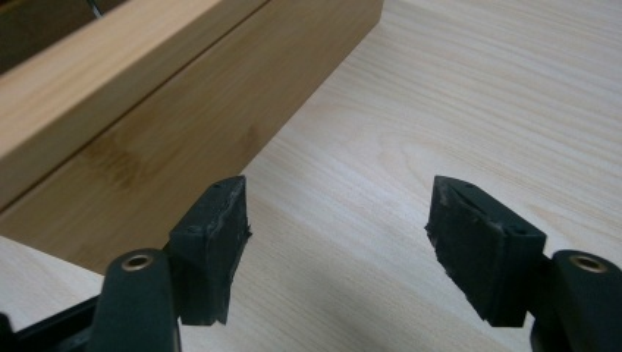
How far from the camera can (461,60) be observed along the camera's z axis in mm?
213

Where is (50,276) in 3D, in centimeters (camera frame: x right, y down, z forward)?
(-11.6, 4.5, 14.2)

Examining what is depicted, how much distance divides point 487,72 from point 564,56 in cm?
5.9

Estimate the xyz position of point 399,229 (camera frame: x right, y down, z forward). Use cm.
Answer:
(4.3, 2.6, 15.3)

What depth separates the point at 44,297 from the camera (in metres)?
0.137

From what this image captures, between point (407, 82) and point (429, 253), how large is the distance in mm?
110

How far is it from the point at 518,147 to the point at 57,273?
240 mm

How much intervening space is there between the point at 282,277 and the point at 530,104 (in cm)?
17.9

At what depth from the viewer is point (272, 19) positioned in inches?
5.04

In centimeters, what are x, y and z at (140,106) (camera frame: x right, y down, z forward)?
(-5.1, -2.1, 9.5)

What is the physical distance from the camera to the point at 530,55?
0.711 ft

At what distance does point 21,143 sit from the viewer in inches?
2.85

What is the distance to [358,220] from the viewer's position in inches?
6.11

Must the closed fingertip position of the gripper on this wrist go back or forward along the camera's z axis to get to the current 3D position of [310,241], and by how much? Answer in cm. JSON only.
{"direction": "forward", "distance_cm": 3.8}

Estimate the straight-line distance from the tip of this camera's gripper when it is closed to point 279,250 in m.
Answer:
0.051

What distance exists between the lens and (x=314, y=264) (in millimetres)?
144

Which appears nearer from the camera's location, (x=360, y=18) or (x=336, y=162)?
(x=336, y=162)

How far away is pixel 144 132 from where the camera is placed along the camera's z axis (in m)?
0.101

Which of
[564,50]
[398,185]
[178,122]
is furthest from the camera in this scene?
[564,50]

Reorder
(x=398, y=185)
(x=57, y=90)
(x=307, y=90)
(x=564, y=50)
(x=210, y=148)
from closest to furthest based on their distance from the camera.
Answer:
1. (x=57, y=90)
2. (x=210, y=148)
3. (x=398, y=185)
4. (x=307, y=90)
5. (x=564, y=50)

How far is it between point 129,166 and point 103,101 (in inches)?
0.99

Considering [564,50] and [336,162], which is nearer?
[336,162]

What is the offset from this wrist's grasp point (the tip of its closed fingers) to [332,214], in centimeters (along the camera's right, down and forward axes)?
(0.2, 1.3, 4.4)

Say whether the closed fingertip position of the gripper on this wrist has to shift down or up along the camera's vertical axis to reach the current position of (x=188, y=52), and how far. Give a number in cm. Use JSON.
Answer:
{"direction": "up", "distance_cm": 4.6}

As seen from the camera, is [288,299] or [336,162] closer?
[288,299]

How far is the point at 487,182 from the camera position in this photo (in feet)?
0.543

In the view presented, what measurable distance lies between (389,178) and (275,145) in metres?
0.064
